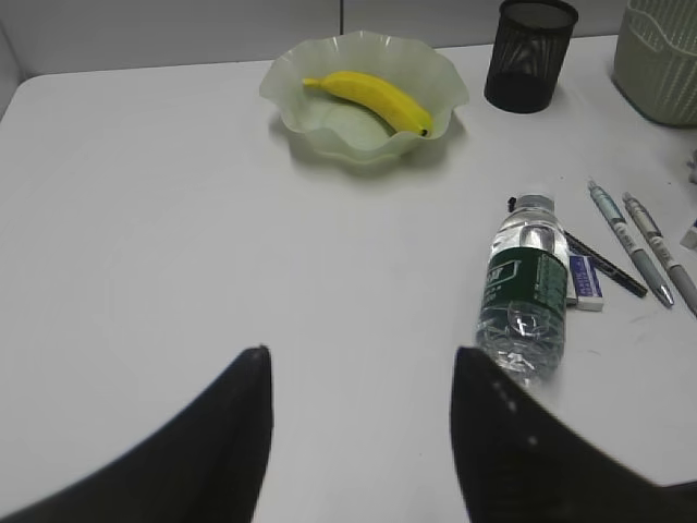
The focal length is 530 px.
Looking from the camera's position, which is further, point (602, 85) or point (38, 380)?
point (602, 85)

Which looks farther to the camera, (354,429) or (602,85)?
(602,85)

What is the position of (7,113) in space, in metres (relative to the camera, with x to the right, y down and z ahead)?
(-0.384, -0.144, 0.607)

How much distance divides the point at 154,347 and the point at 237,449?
0.34 metres

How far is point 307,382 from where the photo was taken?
0.39 metres

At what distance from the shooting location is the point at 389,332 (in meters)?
0.42

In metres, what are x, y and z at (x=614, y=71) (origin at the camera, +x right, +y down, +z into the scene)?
(0.319, -0.204, 0.648)

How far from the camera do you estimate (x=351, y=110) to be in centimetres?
61.2

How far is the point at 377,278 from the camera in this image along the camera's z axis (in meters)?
0.45

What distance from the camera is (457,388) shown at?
0.363ft

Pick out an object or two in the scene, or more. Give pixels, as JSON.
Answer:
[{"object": "water bottle", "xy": [525, 288]}]

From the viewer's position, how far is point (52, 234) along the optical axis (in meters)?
0.48

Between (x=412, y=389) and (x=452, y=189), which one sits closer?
(x=412, y=389)

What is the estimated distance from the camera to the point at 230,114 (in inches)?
23.98

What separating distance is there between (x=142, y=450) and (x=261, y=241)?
40.5cm

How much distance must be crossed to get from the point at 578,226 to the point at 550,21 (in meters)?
0.22

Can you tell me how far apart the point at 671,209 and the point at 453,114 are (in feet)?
0.79

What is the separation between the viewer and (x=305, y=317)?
424 millimetres
